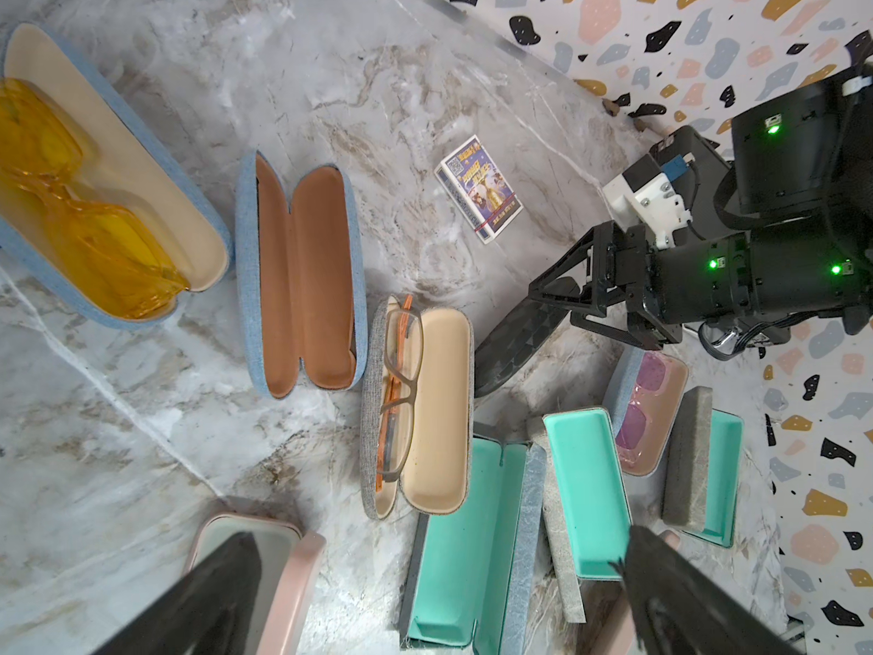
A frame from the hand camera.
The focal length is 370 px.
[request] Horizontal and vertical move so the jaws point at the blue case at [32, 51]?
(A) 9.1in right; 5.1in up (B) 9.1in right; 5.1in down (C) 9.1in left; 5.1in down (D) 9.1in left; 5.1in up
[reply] (D)
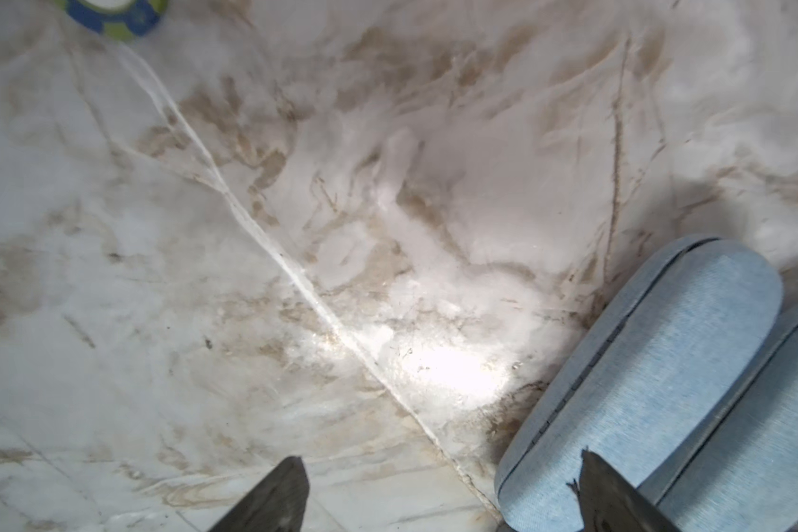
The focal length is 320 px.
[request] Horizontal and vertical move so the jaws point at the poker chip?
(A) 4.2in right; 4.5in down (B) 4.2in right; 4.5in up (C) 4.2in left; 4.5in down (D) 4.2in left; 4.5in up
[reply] (D)
